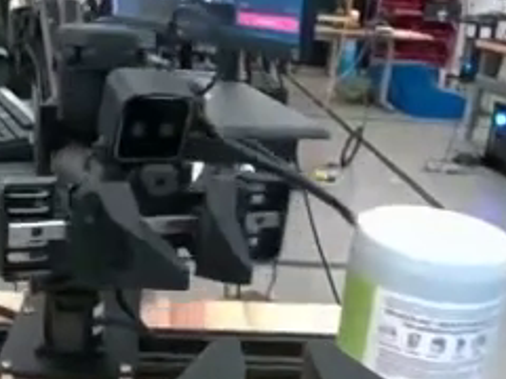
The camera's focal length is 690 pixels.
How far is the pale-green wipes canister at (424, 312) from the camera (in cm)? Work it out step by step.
Actual size ≈ 10.0 cm
Edge pixels: (344, 291), (495, 331)
Size in pixels = √((495 - 344)² + (331 - 291)²) = 156 px
Depth = focal length × actual size / size in pixels = 690 × 10.0 / 156 = 44.2 cm
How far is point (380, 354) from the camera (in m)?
0.454
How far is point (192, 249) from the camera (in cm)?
41.2
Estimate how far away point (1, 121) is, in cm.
114.6
